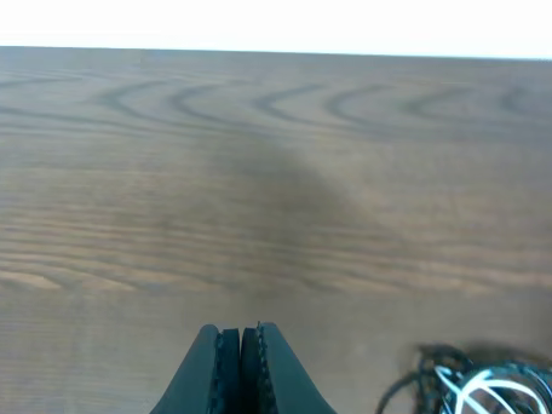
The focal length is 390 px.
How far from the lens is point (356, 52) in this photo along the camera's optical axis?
58.0cm

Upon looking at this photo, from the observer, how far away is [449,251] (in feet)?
1.440

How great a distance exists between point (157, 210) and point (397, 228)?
0.265 m

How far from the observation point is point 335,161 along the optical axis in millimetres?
482

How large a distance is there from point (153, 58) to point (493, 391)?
0.550 meters

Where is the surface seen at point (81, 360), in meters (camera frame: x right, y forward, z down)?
(-0.177, 0.341, 0.140)

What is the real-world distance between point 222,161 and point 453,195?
0.273 meters

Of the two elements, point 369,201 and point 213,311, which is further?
point 369,201

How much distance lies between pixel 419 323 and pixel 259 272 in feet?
0.536

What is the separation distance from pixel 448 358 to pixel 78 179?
1.404 ft

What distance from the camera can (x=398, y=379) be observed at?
0.368m

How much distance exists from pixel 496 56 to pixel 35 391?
2.344 feet

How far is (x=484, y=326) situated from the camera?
1.319 feet

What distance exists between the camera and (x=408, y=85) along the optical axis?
0.560 metres

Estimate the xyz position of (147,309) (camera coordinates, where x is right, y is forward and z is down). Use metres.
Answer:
(-0.125, 0.371, 0.099)

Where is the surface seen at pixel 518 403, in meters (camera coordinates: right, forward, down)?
(0.214, 0.364, 0.174)

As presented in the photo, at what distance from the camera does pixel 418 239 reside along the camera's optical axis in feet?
1.450

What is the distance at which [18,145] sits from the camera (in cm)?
44.4

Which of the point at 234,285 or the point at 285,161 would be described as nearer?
the point at 234,285

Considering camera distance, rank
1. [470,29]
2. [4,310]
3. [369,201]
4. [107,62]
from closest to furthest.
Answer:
1. [4,310]
2. [369,201]
3. [107,62]
4. [470,29]

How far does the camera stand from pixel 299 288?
15.72 inches

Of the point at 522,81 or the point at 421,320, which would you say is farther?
the point at 522,81

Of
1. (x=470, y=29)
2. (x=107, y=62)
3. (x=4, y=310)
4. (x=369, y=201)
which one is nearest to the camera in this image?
(x=4, y=310)
